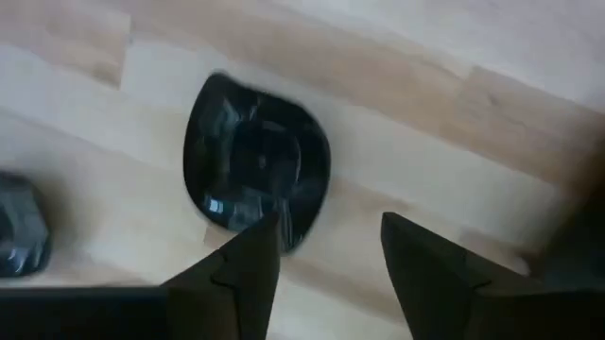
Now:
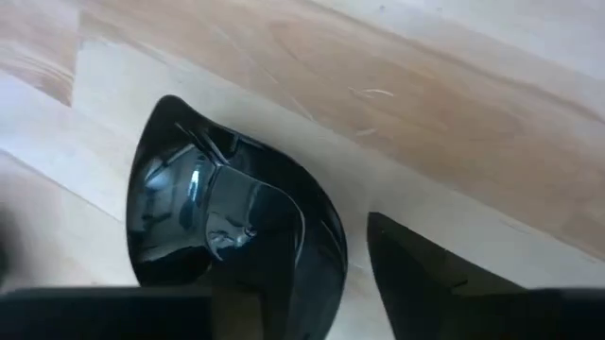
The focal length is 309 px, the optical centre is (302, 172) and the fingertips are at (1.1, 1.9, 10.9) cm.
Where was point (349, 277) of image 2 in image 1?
[331, 183]
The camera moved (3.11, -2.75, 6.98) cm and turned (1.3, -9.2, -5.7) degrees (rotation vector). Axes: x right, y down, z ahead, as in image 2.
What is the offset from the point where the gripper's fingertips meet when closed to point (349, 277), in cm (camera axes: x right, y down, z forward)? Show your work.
Match in image 1: (331, 183)
Lens distortion: small
With the camera's turn undone = (331, 183) rotated by (-1.3, 9.2, 5.7) degrees = (381, 196)
Disparity in y = 196 - 277 = -81 px
Pixels from centre = 196 - 172 = 24 px
Depth = (focal length × move down - pixels from centre × move ahead) / disparity = (309 × (-2.75) - 24 × 6.98) / (-81) = (-849.75 - 167.52) / (-81) = -1017.27 / (-81) = 12.6 cm
Right of the camera = (x - centre x) × depth / focal length = (349 - 302) × 12.6 / 309 = 1.9 cm
Down from the camera = (y - centre y) × depth / focal length = (277 - 172) × 12.6 / 309 = 4.3 cm
Offset = (right, down, depth) - fingertips = (1.9, 4.3, 12.6) - (1.1, 1.9, 10.9) = (0.8, 2.4, 1.7) cm
If I closed now, would that point be between the fingertips? no
